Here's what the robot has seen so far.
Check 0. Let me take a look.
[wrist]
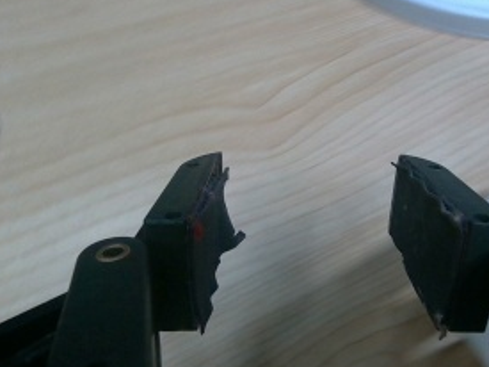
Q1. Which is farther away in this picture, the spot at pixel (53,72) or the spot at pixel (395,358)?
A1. spot at pixel (53,72)

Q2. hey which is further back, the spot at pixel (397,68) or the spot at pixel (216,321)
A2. spot at pixel (397,68)

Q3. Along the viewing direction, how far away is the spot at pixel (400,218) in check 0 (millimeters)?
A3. 96

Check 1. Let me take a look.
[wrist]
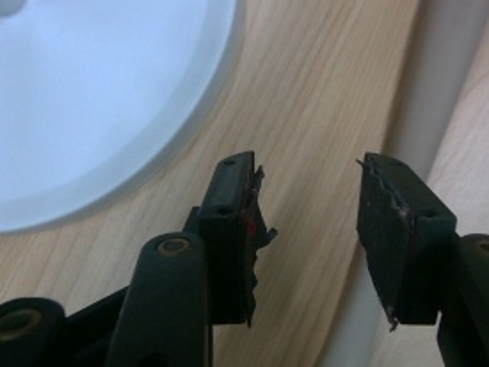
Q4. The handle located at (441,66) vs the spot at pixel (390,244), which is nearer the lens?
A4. spot at pixel (390,244)

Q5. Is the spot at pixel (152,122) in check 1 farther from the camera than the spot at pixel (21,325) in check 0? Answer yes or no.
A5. Yes

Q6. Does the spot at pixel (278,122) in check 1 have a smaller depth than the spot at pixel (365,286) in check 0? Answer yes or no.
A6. No

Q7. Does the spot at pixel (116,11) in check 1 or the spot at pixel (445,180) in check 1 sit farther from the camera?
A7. spot at pixel (116,11) in check 1

